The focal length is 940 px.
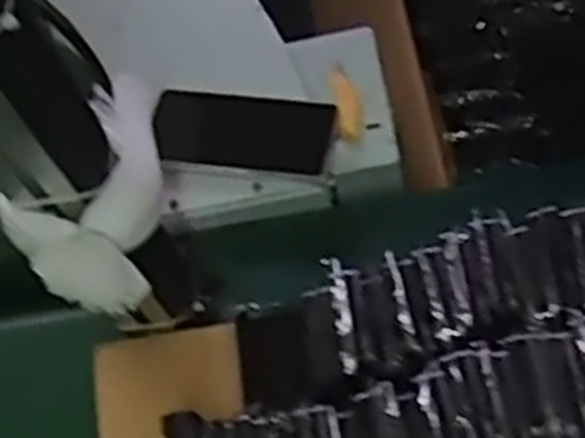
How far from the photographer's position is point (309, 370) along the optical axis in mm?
660

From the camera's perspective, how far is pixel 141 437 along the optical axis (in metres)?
0.691

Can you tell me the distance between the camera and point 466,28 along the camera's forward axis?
1.060 metres

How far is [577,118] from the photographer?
3.193 feet

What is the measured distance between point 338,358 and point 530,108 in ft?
1.512

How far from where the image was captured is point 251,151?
80.1 cm

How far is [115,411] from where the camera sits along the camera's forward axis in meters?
0.696

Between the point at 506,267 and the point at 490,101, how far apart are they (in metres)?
0.387

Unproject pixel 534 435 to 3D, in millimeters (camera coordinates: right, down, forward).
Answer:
(162, 146, 619)

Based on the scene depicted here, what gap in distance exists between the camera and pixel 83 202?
0.567 metres

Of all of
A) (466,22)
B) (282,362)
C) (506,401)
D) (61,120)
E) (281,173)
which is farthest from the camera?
(466,22)

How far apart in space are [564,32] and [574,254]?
441 millimetres

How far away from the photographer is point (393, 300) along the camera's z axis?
2.210 feet

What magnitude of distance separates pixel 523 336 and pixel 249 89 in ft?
1.157

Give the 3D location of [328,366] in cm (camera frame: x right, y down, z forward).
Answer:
(2.5, 10.3, 65.6)

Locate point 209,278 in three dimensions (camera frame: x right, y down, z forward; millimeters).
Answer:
(-68, 49, 787)

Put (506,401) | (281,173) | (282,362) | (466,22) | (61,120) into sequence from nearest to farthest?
(61,120)
(506,401)
(282,362)
(281,173)
(466,22)

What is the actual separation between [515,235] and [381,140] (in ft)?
0.573

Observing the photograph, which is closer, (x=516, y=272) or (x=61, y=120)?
(x=61, y=120)

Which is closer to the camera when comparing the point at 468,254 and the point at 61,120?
the point at 61,120

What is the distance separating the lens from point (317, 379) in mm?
655

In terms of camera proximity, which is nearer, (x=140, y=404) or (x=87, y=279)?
(x=87, y=279)

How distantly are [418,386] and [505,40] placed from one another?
53.3 centimetres
